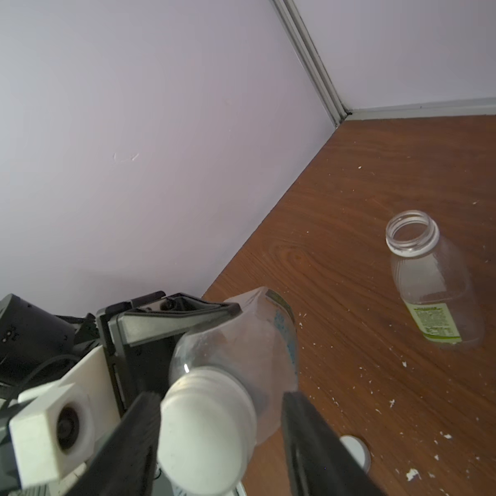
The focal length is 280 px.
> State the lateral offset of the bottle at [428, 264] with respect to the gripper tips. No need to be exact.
20 centimeters right.
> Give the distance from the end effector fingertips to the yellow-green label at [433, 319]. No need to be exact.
I'd put it at 32 centimeters.
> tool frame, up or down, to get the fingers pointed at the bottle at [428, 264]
It's down.
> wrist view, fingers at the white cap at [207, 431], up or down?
Needs to go down.
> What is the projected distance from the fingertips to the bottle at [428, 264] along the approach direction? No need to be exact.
About 17 centimeters along the axis.
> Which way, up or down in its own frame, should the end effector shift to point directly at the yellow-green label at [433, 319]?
Go down.
